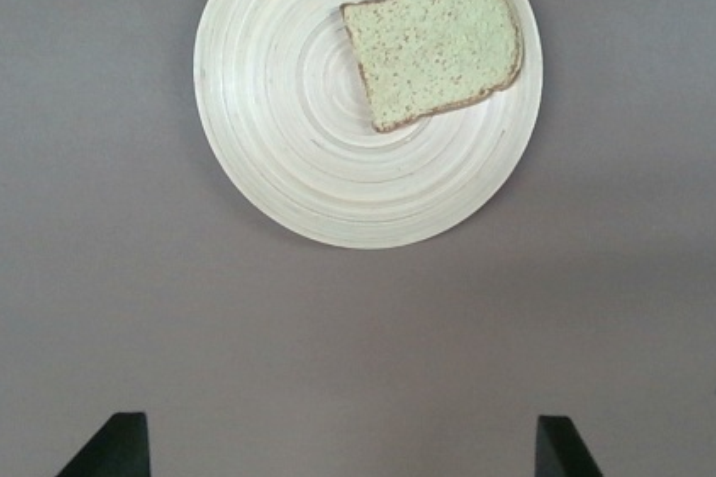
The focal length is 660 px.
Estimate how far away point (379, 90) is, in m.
0.584
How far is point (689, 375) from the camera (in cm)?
64.9
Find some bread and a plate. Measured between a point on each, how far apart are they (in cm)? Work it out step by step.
Bread: pixel (436, 44), depth ~ 57.0 cm
Plate: pixel (282, 104), depth ~ 59.7 cm
Offset in the image plane ~ 14.6 cm
Depth offset = 59.7 - 57.0 = 2.7 cm
Total distance = sqrt(offset in the image plane**2 + depth offset**2) = sqrt(14.6**2 + 2.7**2) = 14.8 cm
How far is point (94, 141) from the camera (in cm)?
60.9
